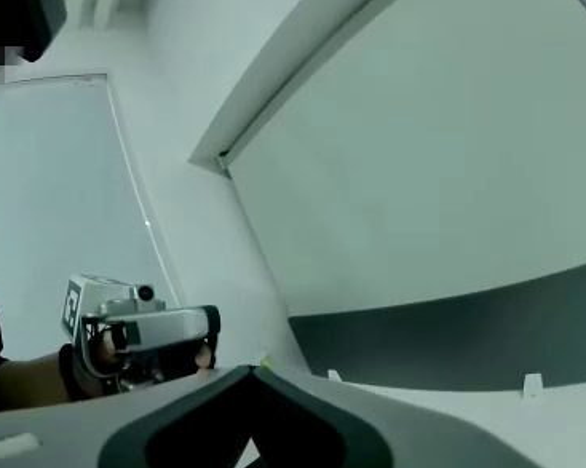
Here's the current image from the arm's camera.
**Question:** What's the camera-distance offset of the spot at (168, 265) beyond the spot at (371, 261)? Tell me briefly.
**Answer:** Roughly 11.6 centimeters farther from the camera.

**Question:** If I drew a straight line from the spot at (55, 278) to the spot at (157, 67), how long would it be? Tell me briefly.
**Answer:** roughly 114.5 centimeters

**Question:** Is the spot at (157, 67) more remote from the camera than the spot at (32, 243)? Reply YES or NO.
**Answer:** YES

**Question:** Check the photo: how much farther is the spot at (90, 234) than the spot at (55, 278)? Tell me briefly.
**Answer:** Close to 12.1 centimeters.

